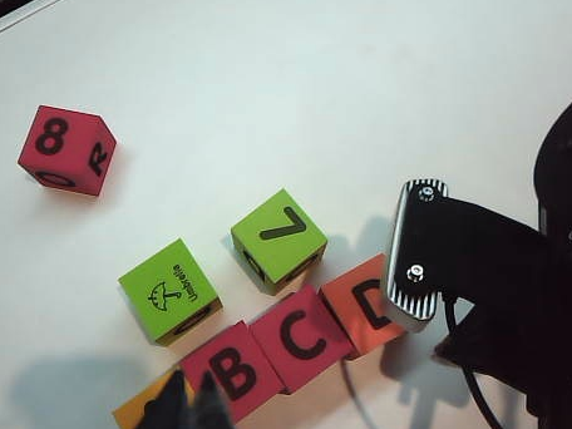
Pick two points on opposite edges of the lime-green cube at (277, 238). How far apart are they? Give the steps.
Physical span ~ 5.4 cm
Opposite edges: (254, 210), (302, 270)
Span in pixels = sqrt((302 - 254)**2 + (270 - 210)**2) = 77 px
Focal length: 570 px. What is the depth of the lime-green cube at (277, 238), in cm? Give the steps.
Distance = focal length * physical span / span in pixels = 570 * 5.4 / 77 = 40.0 cm
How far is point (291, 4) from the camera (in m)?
0.535
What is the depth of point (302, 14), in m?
0.530
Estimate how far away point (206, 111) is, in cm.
49.8
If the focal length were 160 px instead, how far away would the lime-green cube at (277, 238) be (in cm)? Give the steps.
Distance = focal length * physical span / span in pixels = 160 * 5.4 / 77 = 11.2 cm
